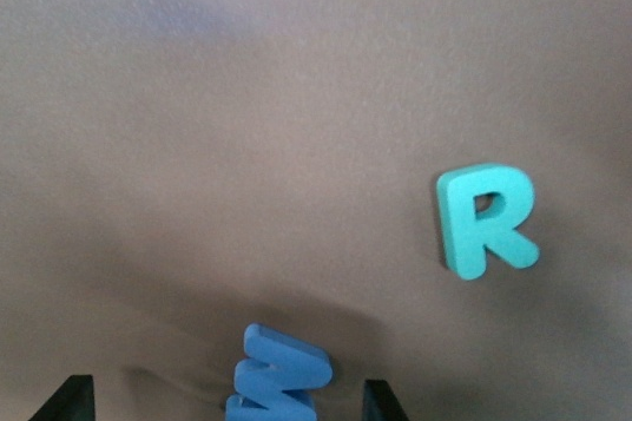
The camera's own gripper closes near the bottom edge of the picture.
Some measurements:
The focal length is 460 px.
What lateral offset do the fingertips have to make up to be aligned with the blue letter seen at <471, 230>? Right: 7.4 cm
